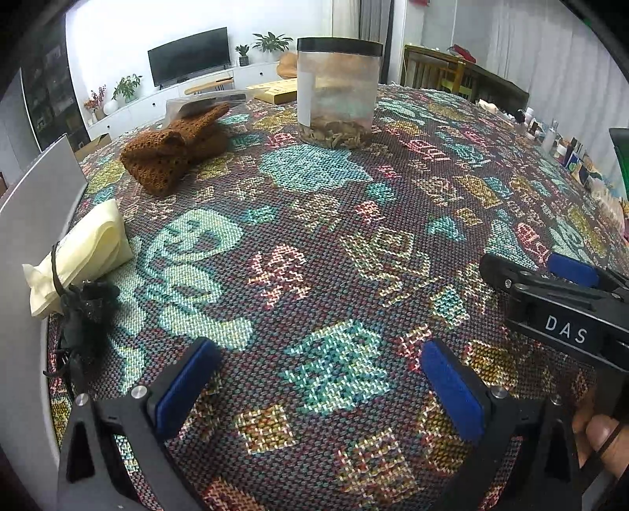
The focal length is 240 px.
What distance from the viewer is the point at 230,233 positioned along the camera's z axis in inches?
6.02

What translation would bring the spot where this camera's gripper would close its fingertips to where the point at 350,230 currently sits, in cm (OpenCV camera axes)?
(2.1, -6.0, 2.5)

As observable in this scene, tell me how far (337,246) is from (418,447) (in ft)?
0.393

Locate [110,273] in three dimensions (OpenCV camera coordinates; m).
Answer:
(-0.154, 0.003, 0.131)

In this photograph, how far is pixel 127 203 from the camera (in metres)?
0.182

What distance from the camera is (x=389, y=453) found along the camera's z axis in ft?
0.259

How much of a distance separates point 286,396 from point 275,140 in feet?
0.810

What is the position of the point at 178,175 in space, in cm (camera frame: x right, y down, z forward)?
(-12.9, -8.7, 18.6)

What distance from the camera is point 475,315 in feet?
0.387

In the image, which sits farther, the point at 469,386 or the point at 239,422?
the point at 239,422

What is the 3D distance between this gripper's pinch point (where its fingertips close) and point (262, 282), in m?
0.041

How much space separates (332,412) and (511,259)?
0.544ft

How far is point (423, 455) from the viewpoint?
76mm

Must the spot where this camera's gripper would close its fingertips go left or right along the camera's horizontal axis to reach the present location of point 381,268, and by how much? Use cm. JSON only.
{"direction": "right", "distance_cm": 3.7}

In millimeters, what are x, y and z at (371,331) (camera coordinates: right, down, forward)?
(27, 31, 115)

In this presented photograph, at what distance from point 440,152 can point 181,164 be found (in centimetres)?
27.6

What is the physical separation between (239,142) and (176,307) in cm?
20.9

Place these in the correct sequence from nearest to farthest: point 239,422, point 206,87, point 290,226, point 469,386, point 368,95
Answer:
point 469,386 < point 239,422 < point 290,226 < point 368,95 < point 206,87

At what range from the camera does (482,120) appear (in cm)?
38.5

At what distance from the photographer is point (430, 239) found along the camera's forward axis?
15.1cm

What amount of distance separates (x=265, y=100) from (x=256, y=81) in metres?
2.376

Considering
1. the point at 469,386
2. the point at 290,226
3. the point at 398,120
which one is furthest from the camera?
the point at 398,120

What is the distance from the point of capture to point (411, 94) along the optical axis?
0.443 metres

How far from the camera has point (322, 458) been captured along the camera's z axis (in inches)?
3.11

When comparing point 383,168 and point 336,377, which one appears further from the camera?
point 383,168

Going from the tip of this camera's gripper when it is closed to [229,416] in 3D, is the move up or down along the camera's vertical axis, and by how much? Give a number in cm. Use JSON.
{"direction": "down", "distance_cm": 3.1}

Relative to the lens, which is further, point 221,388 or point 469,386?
point 221,388
